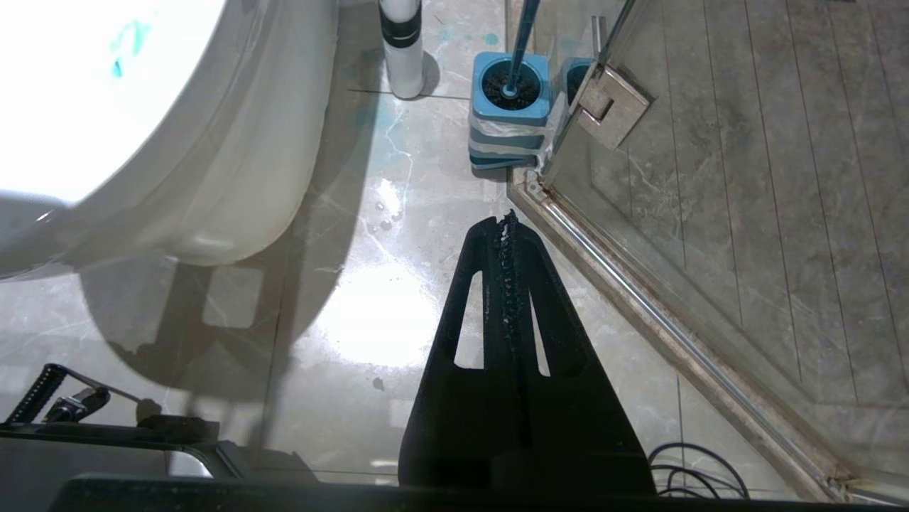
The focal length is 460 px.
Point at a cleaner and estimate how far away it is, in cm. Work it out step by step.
Position in the image: (399, 38)
Edges: (384, 49), (422, 48)
Size in pixels = √((422 - 384)² + (49 - 48)²) = 38 px
Physical size ≈ 5.5 cm
Distance from the camera = focal length × physical size / size in pixels = 460 × 5.5 / 38 = 66.6 cm
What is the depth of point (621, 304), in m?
0.671
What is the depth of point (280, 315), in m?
0.668
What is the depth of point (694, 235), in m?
0.509
